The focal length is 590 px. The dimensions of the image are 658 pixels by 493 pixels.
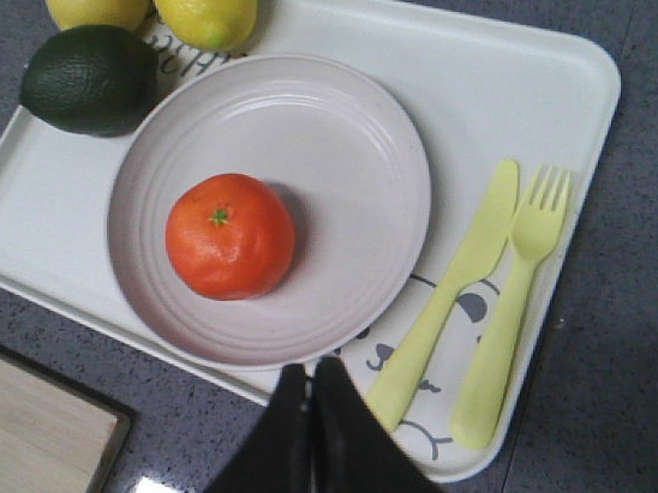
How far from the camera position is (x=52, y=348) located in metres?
0.372

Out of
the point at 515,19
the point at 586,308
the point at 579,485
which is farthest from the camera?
the point at 515,19

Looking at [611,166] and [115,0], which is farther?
[115,0]

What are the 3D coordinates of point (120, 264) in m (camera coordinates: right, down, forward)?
(-0.125, 0.011, 0.352)

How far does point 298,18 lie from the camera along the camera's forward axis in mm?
411

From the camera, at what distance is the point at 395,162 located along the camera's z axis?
1.199 feet

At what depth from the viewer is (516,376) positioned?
0.305 meters

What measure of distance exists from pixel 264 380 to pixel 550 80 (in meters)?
0.245

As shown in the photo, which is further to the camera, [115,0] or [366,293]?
[115,0]

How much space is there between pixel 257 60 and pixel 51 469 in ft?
0.891

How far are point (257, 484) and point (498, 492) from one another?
26.5 centimetres

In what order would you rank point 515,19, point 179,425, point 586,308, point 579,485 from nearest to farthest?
point 579,485
point 586,308
point 179,425
point 515,19

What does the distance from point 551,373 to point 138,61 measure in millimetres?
304

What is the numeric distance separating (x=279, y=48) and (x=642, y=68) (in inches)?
8.94

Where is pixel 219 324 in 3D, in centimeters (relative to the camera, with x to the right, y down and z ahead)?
(-6.6, 4.7, 35.3)

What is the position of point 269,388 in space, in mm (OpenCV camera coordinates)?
(-34, 80, 334)

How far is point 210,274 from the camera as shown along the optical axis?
30.9cm

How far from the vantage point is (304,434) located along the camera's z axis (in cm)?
8.6

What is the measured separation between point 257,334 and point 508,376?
0.140m

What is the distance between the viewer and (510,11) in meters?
0.385

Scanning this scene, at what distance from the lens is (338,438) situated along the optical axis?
8.4 cm

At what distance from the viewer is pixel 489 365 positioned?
0.311 meters

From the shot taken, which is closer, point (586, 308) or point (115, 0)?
point (586, 308)
